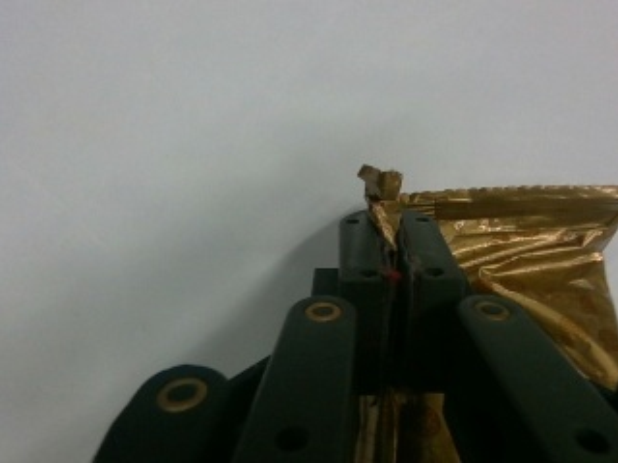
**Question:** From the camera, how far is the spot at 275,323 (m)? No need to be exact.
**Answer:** about 0.11 m

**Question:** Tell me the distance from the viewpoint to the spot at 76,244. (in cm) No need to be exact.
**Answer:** about 12 cm

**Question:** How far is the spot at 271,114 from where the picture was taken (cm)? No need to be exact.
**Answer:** about 13 cm

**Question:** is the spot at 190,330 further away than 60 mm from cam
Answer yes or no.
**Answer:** yes

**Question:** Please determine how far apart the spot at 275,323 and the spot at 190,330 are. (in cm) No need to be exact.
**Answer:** about 2 cm

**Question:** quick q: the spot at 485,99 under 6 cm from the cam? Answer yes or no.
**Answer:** no

